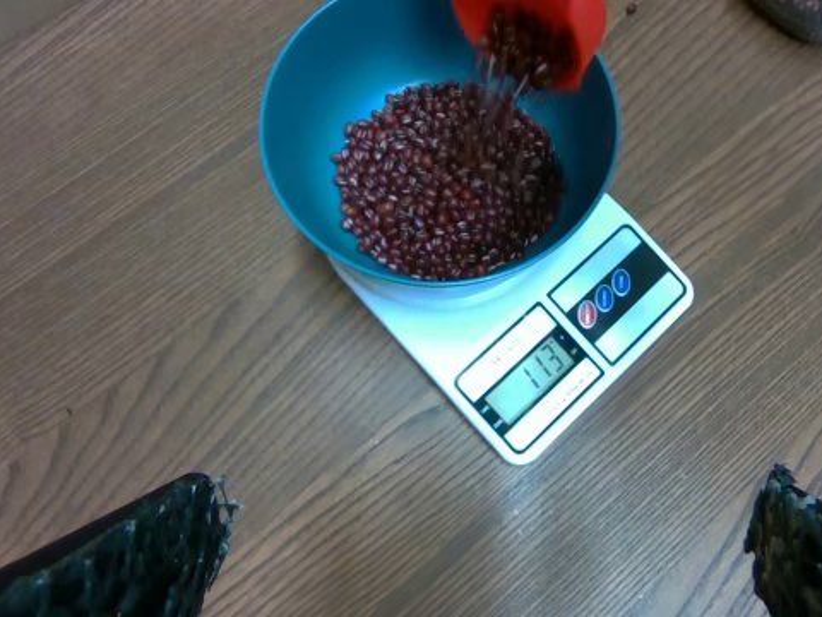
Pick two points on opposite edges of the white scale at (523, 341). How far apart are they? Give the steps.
True size ≈ 14.9 cm
Edges: (425, 369), (613, 202)
Size in pixels = √((613 − 425)² + (369 − 202)²) = 251 px
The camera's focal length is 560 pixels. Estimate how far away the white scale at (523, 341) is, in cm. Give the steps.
Distance = focal length × true size ÷ size in pixels = 560 × 14.9 ÷ 251 = 33.2 cm
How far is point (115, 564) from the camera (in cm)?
7.0
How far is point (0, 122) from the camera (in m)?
0.360
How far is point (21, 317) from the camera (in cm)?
32.5
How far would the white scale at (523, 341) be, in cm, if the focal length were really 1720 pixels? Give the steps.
Distance = focal length × true size ÷ size in pixels = 1720 × 14.9 ÷ 251 = 102.1 cm
